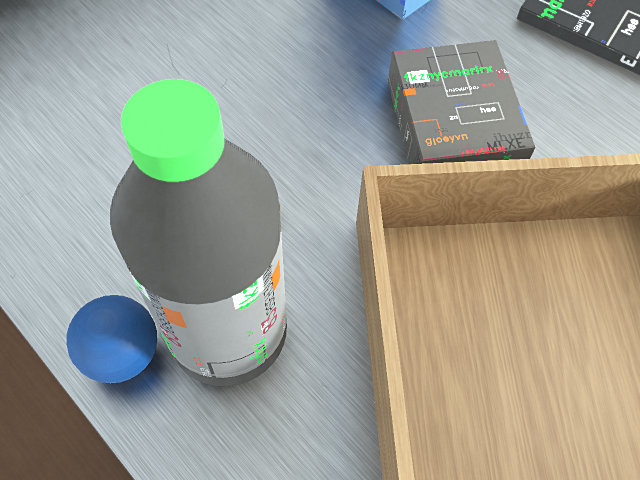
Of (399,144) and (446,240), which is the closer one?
(446,240)

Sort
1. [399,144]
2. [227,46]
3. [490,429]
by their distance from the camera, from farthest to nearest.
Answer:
[227,46], [399,144], [490,429]

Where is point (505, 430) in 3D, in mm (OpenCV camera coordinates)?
(91, 94, 350)

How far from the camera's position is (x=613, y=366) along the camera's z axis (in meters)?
0.366

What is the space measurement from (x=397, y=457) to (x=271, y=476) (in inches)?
3.10

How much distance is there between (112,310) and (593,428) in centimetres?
24.1

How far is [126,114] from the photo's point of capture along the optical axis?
21.8cm

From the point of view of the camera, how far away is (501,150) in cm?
39.7

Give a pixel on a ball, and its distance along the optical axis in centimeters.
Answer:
(111, 339), 32.9 centimeters

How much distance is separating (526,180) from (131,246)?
0.211 m

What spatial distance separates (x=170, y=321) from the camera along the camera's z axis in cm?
29.0

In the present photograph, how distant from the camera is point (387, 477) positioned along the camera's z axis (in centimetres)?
32.2

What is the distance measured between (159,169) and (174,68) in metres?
0.261

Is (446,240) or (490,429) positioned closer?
(490,429)

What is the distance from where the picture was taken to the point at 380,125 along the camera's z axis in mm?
440

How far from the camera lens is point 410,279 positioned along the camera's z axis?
0.388m

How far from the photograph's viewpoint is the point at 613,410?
0.356m

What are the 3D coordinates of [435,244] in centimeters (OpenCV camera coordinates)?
(6.5, 0.3, 39.8)
